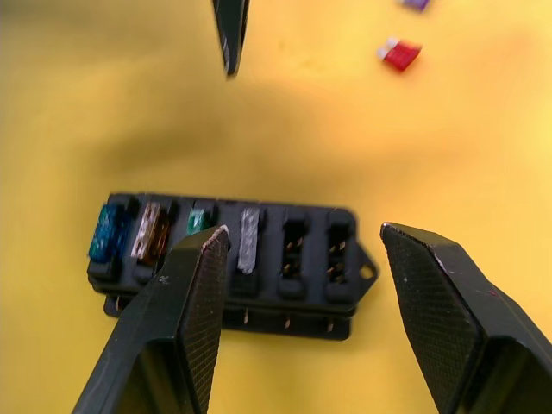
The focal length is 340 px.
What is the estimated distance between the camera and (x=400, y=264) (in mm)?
91

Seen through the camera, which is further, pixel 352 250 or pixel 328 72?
pixel 328 72

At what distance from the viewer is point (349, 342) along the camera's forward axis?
0.128 m

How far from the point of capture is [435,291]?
0.070m

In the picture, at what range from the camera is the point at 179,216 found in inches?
5.14

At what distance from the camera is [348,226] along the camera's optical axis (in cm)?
12.4

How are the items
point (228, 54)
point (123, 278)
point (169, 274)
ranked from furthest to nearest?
point (123, 278), point (228, 54), point (169, 274)

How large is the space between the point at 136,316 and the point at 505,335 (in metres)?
0.063

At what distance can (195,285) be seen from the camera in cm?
6.7

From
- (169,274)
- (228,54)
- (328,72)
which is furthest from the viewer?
(328,72)

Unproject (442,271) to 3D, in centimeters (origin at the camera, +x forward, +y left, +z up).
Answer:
(6.8, -3.3, -1.3)

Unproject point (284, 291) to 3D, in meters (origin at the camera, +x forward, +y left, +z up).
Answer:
(0.115, -0.003, -0.029)

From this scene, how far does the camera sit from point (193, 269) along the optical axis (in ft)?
0.231

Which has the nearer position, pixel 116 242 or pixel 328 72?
pixel 116 242

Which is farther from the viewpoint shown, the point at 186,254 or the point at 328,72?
the point at 328,72

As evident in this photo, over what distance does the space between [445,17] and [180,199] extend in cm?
18.1

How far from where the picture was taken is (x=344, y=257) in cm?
12.1

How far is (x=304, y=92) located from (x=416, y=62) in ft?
0.209

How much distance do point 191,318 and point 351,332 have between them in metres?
0.085

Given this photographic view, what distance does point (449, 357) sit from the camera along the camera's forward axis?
6.6 cm

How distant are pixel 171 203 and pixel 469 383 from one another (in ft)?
0.353

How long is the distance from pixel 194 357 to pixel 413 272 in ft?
0.174

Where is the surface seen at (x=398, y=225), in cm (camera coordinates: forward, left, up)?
(9.8, -3.5, -0.6)
